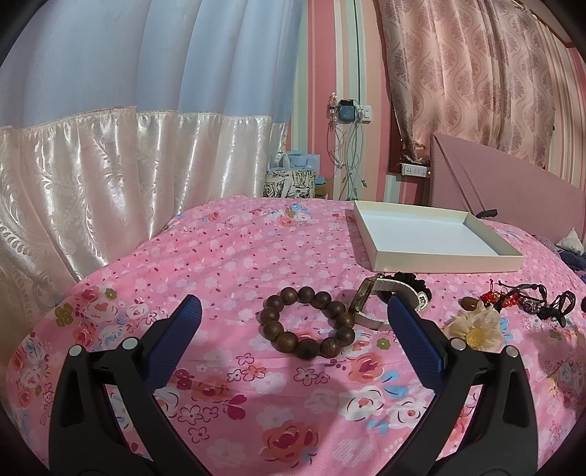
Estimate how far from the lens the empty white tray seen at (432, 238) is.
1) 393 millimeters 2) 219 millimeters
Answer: 1)
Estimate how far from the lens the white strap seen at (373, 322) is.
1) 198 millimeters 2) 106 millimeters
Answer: 1)
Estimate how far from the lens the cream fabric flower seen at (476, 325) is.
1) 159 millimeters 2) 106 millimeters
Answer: 1)
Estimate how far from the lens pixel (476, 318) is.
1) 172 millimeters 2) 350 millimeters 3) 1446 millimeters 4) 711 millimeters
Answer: 1)
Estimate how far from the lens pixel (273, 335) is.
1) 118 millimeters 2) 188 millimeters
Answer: 2)
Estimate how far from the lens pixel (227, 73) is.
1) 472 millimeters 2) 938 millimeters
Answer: 1)
